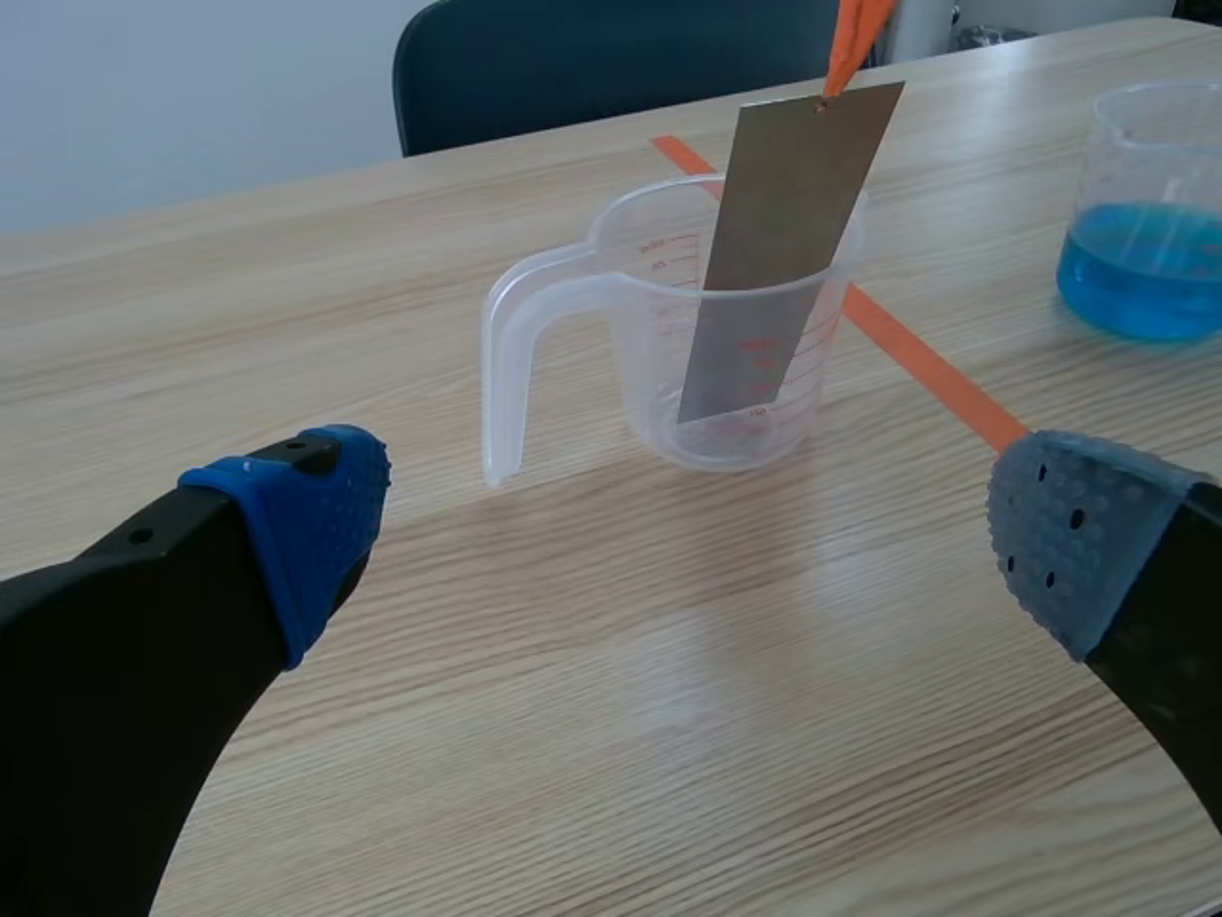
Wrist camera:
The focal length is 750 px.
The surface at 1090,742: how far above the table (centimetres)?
About 0.0 cm.

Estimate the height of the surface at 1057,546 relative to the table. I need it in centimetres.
About 12.8 cm.

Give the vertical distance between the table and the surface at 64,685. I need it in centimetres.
About 15.3 cm.

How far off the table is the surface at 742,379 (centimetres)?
About 4.7 cm.

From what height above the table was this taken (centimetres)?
About 20.3 cm.

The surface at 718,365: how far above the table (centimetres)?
About 5.5 cm.

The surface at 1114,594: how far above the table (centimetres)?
About 13.0 cm.

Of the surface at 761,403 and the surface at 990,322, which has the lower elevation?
The surface at 990,322.

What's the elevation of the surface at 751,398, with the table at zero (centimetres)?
About 3.7 cm.

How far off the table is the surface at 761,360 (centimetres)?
About 5.5 cm.

